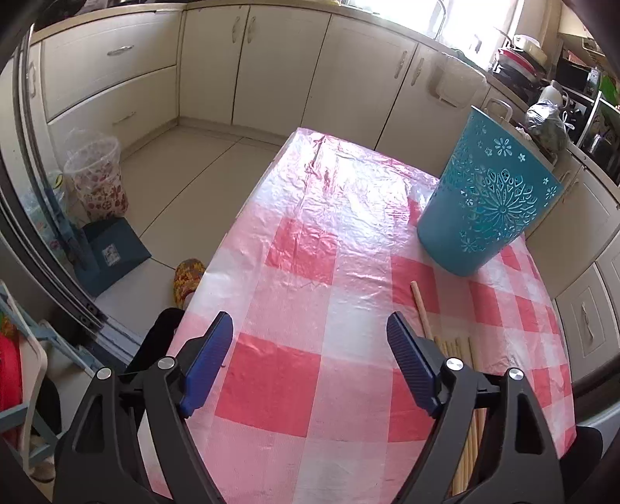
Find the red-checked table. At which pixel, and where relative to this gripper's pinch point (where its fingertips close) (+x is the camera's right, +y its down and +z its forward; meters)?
(310, 240), offset (0.002, -0.044, 0.077)

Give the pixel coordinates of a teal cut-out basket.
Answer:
[488,209]

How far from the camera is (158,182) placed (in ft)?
2.673

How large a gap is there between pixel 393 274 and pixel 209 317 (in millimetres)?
160

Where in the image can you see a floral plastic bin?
(97, 178)

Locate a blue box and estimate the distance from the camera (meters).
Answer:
(112, 252), 0.565 meters

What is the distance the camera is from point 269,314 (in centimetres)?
15.5

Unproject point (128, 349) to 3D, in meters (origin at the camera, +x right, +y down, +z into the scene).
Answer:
(-0.459, 0.250, 0.440)

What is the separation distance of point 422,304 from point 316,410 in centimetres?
12.7

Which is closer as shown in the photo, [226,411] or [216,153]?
[226,411]

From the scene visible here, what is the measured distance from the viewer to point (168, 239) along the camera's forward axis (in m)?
0.673

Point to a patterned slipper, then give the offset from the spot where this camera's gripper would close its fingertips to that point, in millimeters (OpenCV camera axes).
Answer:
(188, 275), offset (-300, 26, 411)

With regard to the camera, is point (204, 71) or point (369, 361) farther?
point (204, 71)

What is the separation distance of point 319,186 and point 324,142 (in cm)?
11.7

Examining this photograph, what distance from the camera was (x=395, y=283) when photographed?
0.666ft

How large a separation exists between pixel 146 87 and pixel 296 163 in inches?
43.23

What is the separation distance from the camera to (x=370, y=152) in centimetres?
36.1

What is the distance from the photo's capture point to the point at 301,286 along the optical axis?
0.581 ft

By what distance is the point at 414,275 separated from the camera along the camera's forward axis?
21.7 centimetres

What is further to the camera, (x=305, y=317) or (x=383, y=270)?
(x=383, y=270)

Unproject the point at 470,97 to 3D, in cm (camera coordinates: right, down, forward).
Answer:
(63.5, -60.5, 62.2)

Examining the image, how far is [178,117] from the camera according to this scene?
108.5 cm
